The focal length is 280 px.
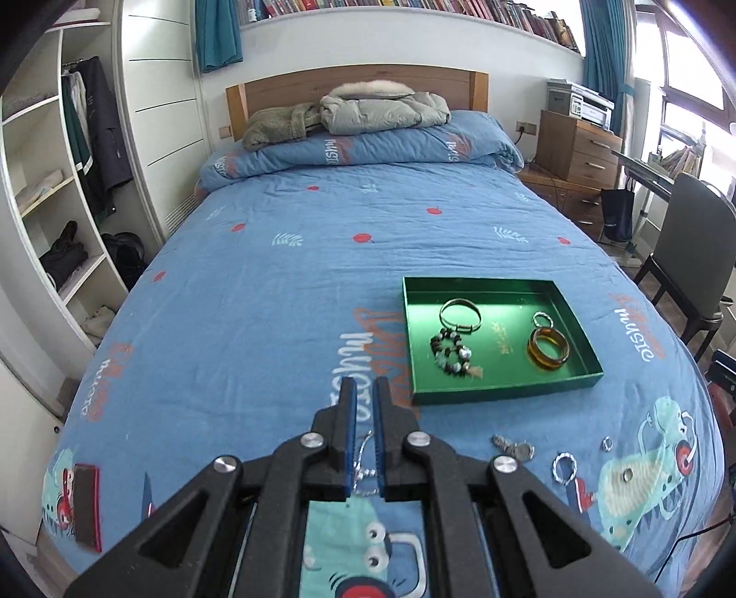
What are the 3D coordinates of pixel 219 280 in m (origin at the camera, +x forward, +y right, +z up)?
(0.558, -0.316, 0.065)

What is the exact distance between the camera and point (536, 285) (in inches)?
18.03

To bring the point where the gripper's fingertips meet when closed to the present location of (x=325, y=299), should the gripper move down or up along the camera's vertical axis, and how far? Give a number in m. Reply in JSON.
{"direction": "up", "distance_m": 0.052}

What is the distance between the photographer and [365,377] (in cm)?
36.6

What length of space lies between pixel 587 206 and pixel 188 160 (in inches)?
99.46

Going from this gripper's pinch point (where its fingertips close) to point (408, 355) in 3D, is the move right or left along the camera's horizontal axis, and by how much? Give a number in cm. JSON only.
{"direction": "right", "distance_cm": 6.0}

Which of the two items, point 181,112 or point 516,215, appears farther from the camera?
point 181,112

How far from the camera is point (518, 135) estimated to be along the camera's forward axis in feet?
4.744

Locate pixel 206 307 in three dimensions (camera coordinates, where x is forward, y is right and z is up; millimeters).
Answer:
(497, -312, 6)

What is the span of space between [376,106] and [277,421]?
1.244 meters

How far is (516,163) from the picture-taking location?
1143 millimetres

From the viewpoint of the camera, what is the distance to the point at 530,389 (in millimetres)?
309

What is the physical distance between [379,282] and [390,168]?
78.5 centimetres

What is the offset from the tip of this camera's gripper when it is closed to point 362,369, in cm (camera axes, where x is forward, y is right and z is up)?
(24.6, -0.2, -4.6)

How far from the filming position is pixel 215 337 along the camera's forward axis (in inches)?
17.20

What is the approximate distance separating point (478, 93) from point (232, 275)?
169.0 centimetres

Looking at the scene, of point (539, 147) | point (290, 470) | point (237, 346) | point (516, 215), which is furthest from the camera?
point (539, 147)

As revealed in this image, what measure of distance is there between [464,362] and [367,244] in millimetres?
356

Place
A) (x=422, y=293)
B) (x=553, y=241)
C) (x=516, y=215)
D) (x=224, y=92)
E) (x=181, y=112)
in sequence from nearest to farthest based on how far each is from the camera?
(x=422, y=293) < (x=553, y=241) < (x=516, y=215) < (x=181, y=112) < (x=224, y=92)

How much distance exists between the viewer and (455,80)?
1.184m

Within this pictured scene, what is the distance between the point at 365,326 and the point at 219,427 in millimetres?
261

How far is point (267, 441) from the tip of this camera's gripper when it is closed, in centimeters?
24.7

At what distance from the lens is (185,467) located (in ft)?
0.900

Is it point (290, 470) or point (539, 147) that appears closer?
point (290, 470)

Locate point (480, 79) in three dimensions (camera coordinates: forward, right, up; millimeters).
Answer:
(1152, 690, 1371)

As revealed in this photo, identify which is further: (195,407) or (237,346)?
(237,346)

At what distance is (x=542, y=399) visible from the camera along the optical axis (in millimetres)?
317
